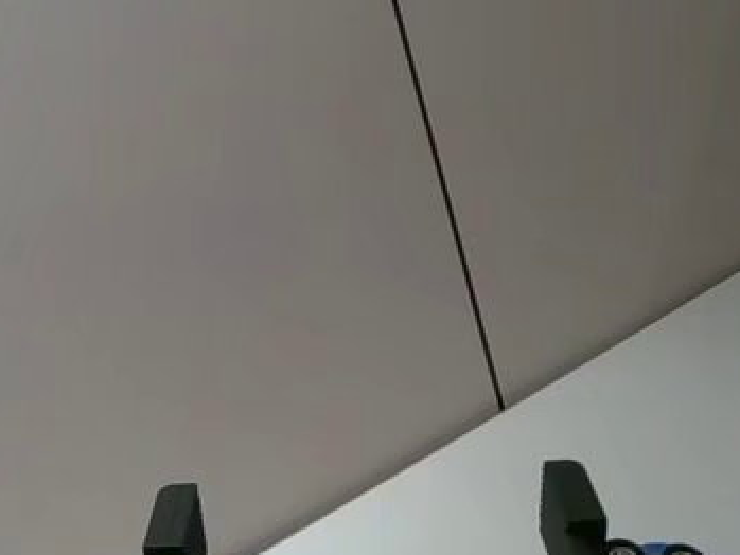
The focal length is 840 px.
Question: If I'm looking through this camera, how far away is the spot at [285, 367]?
Answer: 0.540 metres

Question: If I'm looking through this camera, how far away is the spot at [90, 94]?
Answer: 0.446 metres

Question: If I'm looking through this camera, how far away is the spot at [461, 66]?
Answer: 0.558 metres

Question: If I'm looking through this camera, how far away is the spot at [355, 539]?
Answer: 0.538 metres

Question: If I'm looking through this camera, how far away is the spot at [395, 534]?
Answer: 0.532 metres

Question: If I'm looking through this camera, how far away is the spot at [675, 225]?
Answer: 0.684 metres

